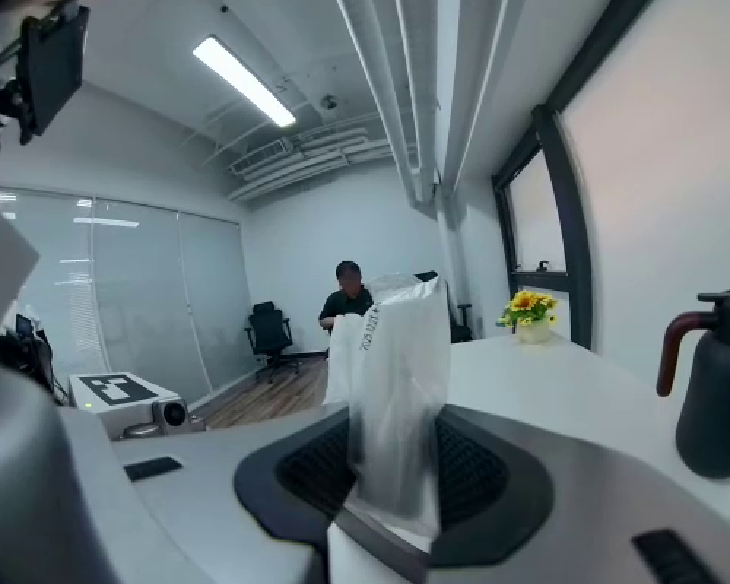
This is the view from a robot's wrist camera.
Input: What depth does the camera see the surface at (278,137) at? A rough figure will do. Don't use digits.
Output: Two hundred eighty-two centimetres
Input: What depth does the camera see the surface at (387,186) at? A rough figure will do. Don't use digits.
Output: Two hundred ninety centimetres
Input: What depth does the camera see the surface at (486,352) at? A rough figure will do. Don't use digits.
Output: Sixty-four centimetres
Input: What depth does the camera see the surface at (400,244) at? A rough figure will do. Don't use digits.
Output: Two hundred ninety-one centimetres
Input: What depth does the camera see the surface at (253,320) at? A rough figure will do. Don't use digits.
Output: Three hundred twenty-seven centimetres
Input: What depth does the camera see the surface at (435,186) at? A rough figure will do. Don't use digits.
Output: Two hundred twenty-seven centimetres
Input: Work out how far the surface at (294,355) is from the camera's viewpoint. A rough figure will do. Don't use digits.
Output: Three hundred fifty-one centimetres
